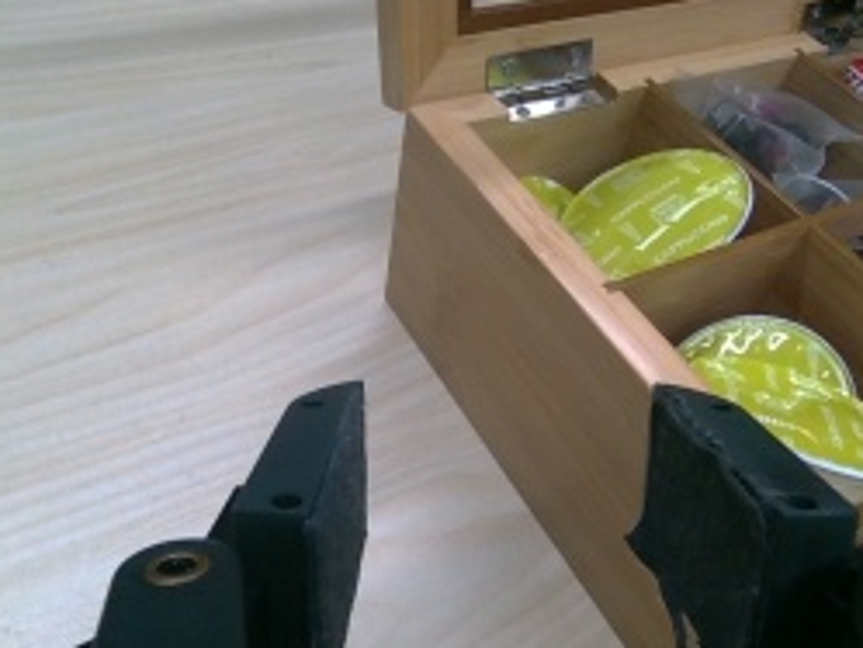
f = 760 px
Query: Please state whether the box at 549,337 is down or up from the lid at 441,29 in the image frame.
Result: Down.
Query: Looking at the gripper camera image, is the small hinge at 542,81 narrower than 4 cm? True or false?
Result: True.
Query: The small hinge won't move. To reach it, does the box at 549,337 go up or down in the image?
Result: Up.
